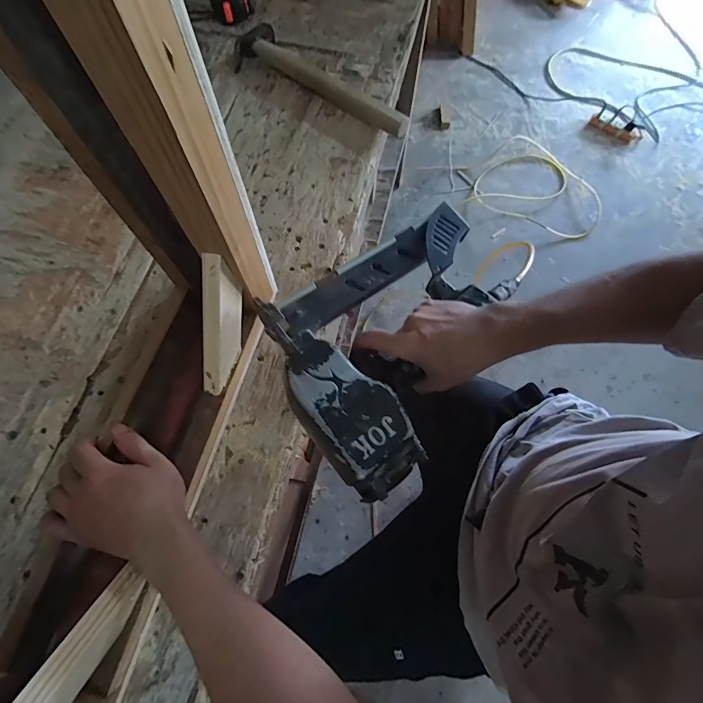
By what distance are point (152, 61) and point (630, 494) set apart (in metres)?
0.397

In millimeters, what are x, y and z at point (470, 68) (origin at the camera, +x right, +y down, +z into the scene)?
(541, -1287, 1702)

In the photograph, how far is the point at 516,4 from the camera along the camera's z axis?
1.839 meters

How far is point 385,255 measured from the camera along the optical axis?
1.390 ft

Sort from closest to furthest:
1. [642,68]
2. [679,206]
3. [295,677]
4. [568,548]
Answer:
[295,677]
[568,548]
[679,206]
[642,68]

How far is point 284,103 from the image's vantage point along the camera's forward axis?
24.66 inches

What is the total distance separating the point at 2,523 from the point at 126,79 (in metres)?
0.450

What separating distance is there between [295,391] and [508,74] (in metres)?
2.102

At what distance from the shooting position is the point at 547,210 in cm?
143.4

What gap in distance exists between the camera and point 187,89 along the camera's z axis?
0.228 metres

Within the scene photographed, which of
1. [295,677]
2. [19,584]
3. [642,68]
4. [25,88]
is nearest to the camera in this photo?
[25,88]

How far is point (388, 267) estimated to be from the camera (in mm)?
422

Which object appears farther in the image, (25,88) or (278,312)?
(278,312)

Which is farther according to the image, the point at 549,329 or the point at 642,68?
the point at 642,68

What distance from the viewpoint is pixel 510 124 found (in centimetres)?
162.4

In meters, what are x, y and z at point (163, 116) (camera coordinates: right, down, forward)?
(-0.110, -0.138, 0.220)

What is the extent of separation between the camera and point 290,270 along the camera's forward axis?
0.510 meters

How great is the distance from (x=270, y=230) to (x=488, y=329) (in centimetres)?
34.4

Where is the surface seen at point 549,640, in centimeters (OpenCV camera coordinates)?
(16.4, 24.0, 31.1)

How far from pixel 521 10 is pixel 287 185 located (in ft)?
7.096

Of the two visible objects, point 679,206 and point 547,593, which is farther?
point 679,206

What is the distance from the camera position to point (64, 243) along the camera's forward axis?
0.520m

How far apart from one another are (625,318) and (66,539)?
1.770 feet
